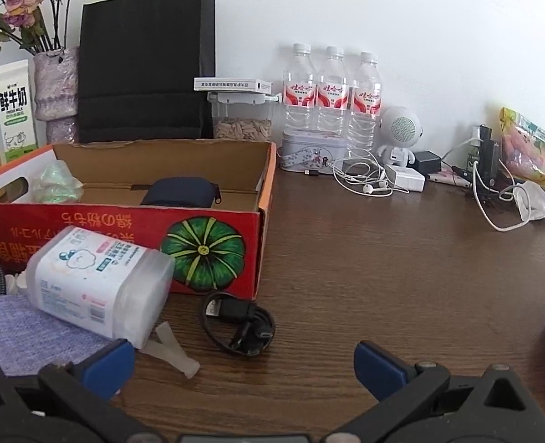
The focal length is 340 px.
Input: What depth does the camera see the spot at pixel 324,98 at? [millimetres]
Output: 590 millimetres or so.
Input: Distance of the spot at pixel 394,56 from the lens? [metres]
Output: The camera is 0.588 metres from the spot at pixel 394,56.
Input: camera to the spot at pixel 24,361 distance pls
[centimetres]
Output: About 13.3 centimetres.
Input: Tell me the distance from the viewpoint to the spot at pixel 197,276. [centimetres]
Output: Somewhere near 23.1 centimetres.
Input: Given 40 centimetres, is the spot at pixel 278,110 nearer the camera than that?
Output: no
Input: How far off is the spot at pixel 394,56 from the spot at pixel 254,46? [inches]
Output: Roughly 10.7 inches.
